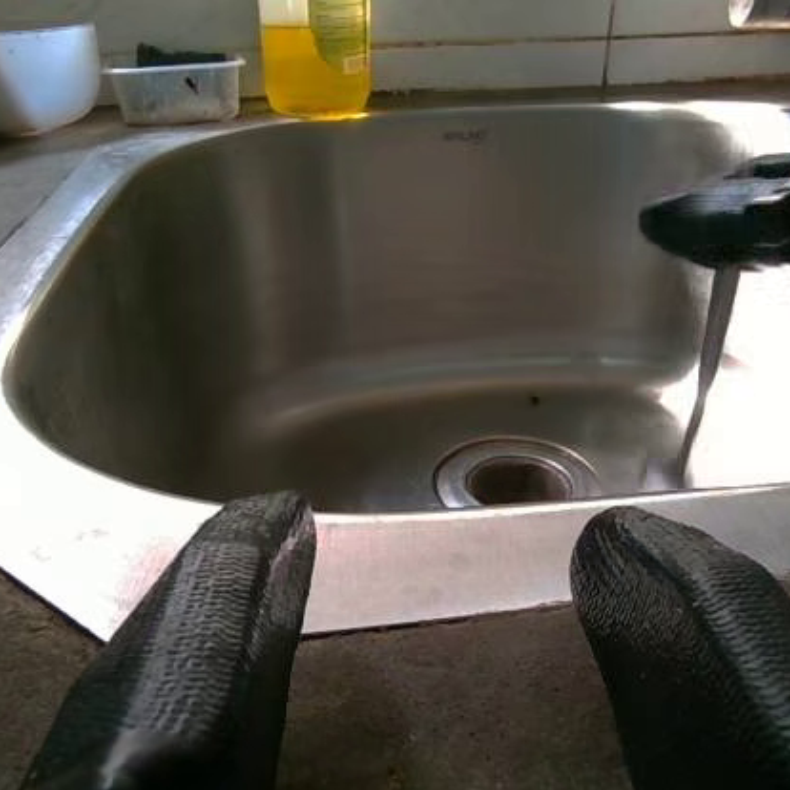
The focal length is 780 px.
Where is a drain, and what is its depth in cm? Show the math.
Pixel: (491, 472)
Opposite edges: (435, 476), (591, 466)
Size in pixels = √((591 − 435)² + (476 − 466)²) = 156 px
Real size ≈ 10.6 cm
Depth = focal length × real size ÷ size in pixels = 780 × 10.6 ÷ 156 = 53.0 cm
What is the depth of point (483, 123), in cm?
51.8
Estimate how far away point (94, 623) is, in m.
0.11
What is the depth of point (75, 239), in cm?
28.5
